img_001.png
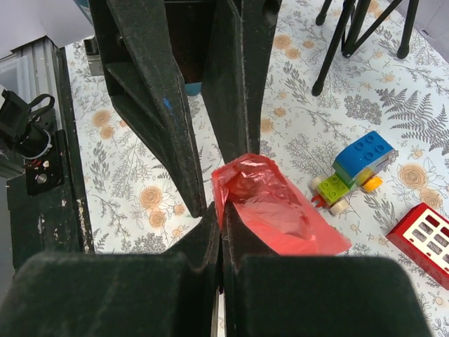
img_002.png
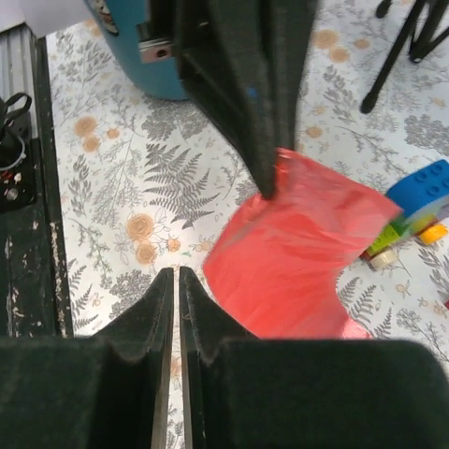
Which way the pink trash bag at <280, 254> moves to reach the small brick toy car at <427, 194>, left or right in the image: right.
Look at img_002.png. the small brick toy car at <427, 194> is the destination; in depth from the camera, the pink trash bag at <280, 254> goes farther
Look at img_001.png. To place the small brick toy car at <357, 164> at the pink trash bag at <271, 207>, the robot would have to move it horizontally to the left in the image.
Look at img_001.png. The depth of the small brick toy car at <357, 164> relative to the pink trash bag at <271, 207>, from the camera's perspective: farther.
